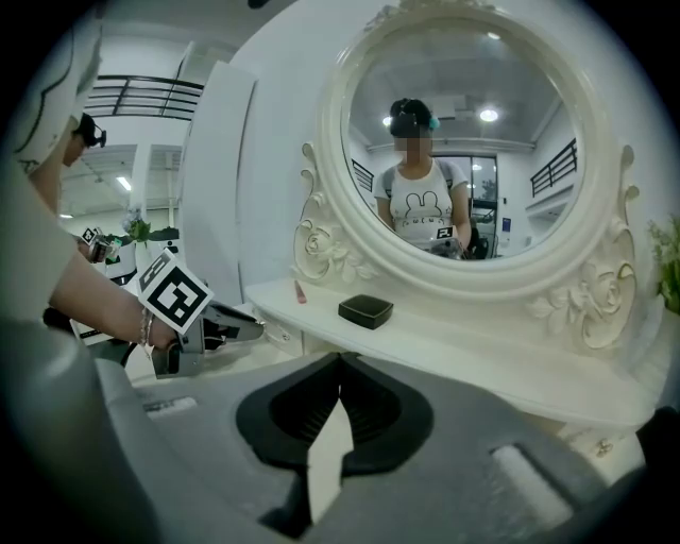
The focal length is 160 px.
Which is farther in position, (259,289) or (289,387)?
(259,289)

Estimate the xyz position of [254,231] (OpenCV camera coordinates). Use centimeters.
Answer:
(-34.6, -16.2, 58.6)

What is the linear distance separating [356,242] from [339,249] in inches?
1.94

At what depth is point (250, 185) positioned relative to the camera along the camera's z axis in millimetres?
568

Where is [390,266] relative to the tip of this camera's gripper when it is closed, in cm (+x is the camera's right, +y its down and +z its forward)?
(8.3, -6.1, 13.3)

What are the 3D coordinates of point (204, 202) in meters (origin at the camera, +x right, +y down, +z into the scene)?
(-0.601, -0.305, 0.547)

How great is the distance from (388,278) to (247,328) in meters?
0.241

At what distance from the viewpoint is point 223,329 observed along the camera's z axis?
0.193 metres

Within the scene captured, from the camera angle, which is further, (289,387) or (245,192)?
(245,192)

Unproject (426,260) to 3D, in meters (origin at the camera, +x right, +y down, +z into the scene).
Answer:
(0.119, -0.015, 0.206)

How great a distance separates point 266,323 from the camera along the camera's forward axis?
0.914 ft

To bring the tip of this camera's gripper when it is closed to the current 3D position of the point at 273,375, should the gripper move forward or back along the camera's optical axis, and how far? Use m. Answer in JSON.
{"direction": "back", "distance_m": 0.038}

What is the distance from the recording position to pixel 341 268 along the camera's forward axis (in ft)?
1.025

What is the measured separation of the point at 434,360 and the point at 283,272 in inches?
18.28

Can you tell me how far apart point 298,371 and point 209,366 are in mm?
270

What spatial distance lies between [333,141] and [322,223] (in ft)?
0.554

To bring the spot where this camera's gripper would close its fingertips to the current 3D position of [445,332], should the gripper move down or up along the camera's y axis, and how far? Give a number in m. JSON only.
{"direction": "down", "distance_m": 0.033}

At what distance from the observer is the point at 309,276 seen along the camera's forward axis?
36.3 centimetres

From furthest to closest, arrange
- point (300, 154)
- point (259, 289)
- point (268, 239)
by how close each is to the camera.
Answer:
1. point (268, 239)
2. point (300, 154)
3. point (259, 289)

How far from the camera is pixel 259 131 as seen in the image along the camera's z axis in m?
0.488

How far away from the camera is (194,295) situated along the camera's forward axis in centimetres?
14.9

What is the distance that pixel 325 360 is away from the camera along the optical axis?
9.1cm

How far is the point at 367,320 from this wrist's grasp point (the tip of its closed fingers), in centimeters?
10.6

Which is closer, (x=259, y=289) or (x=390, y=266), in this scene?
(x=390, y=266)

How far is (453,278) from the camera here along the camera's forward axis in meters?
0.187

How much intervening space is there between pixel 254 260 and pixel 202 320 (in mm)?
503

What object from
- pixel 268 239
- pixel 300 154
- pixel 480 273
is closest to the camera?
pixel 480 273
